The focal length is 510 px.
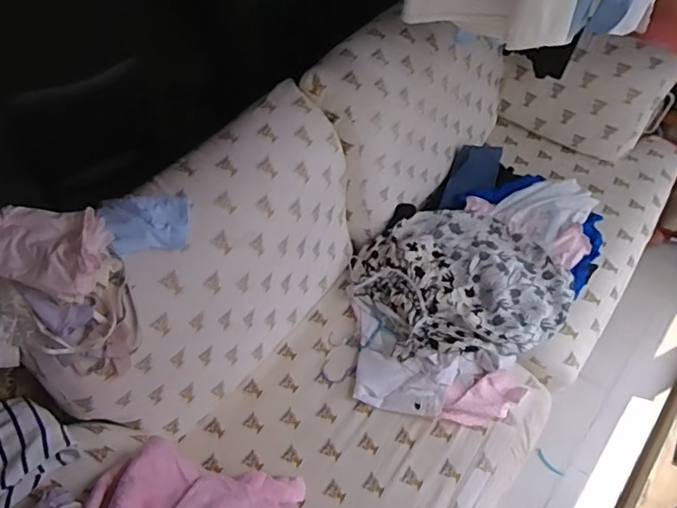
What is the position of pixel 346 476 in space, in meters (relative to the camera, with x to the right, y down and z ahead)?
(0.016, 0.499, 1.147)

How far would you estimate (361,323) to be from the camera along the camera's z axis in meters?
1.395

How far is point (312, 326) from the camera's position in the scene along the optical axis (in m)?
1.391

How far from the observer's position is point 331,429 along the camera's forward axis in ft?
4.020

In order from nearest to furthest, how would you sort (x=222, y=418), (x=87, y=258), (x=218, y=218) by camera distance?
(x=87, y=258) → (x=218, y=218) → (x=222, y=418)

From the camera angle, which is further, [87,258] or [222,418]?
[222,418]

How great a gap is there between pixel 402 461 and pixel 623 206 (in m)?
1.111

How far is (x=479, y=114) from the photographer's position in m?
1.801

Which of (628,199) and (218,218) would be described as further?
(628,199)

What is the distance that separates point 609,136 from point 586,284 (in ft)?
1.916

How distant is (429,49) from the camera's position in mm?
1481

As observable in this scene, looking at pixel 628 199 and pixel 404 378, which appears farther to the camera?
pixel 628 199

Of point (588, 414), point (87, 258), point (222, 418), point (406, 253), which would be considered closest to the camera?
point (87, 258)

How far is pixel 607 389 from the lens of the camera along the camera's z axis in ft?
5.705

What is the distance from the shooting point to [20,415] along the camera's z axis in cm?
86.8

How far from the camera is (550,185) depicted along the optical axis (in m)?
1.717

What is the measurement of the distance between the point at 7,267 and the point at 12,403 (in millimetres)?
287

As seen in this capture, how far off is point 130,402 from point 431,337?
73.8cm

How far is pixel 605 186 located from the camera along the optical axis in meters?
1.783

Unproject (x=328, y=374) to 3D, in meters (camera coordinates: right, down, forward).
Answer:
(-0.028, 0.311, 1.319)

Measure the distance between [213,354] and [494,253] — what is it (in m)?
0.798

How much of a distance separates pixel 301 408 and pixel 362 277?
15.85 inches

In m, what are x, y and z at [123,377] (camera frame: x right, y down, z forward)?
(-0.415, 0.238, 0.942)
